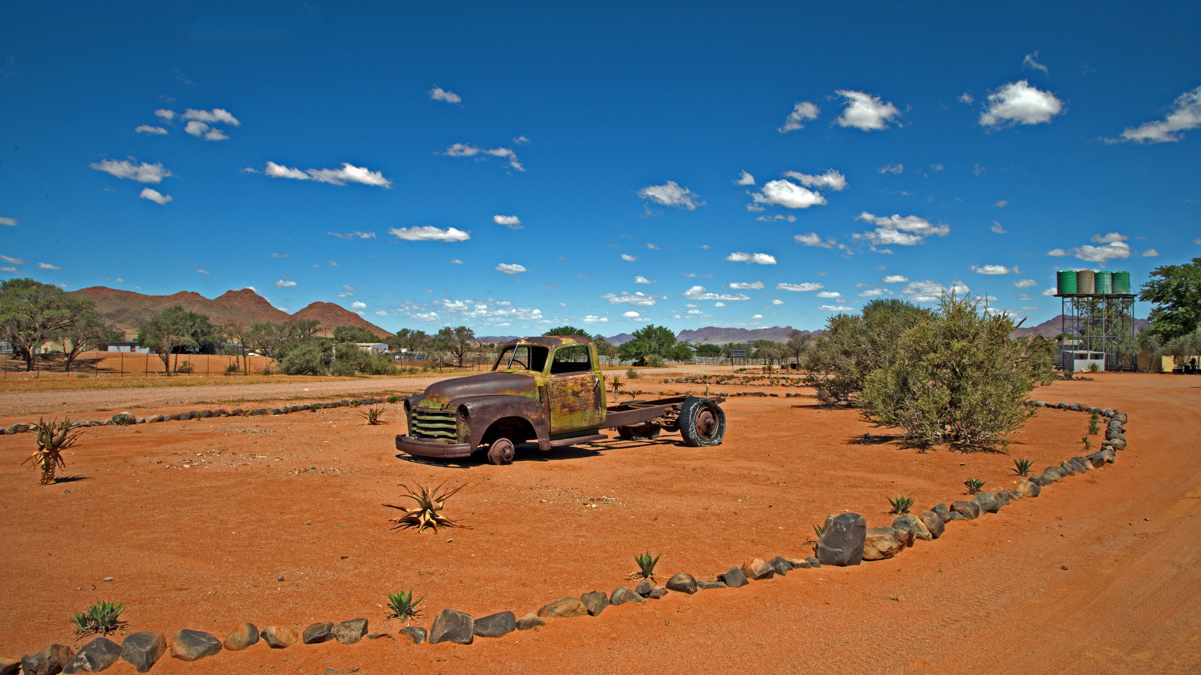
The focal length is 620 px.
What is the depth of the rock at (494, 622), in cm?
438.7
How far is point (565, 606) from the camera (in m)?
4.668
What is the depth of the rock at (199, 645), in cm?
402.7
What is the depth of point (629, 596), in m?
4.926
